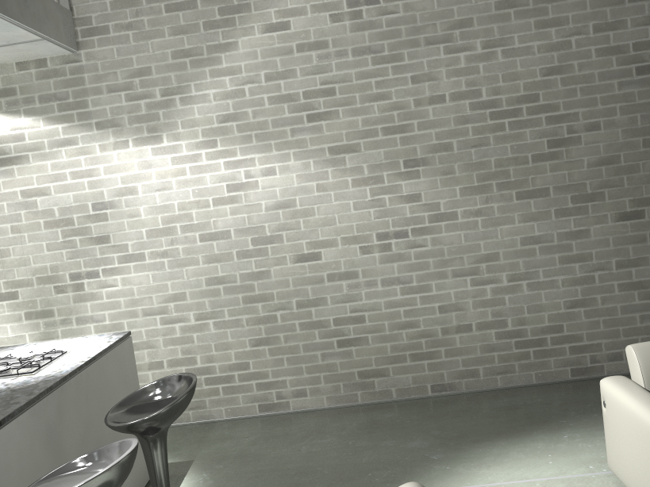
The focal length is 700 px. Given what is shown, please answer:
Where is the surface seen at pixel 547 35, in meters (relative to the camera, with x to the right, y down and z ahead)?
(1.63, -1.53, 5.24)

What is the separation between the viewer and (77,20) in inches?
210

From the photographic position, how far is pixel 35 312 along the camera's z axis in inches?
218

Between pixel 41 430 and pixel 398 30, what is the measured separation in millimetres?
3712

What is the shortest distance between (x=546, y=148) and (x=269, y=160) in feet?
6.80

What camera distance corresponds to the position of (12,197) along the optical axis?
5.45 metres

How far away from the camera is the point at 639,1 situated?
520cm

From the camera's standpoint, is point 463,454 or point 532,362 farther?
point 532,362

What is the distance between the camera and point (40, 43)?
4936 mm

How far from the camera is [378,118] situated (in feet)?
17.5

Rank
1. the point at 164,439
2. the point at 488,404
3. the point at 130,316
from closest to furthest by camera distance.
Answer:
the point at 164,439 → the point at 488,404 → the point at 130,316

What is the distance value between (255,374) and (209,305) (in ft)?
2.14

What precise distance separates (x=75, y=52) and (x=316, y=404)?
130 inches

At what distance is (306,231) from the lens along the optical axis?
5.41 m

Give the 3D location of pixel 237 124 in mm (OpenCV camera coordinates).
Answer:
(-666, -904, 5357)

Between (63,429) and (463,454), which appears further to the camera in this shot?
(463,454)

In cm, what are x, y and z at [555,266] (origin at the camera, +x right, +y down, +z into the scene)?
(174, 17, 538)

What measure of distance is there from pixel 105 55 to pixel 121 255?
153cm

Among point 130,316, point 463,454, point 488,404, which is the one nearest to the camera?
point 463,454

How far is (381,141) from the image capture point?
5.33 metres

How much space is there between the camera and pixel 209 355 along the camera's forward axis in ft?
18.1

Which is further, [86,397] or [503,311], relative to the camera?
[503,311]

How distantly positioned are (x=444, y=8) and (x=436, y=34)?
0.63 ft
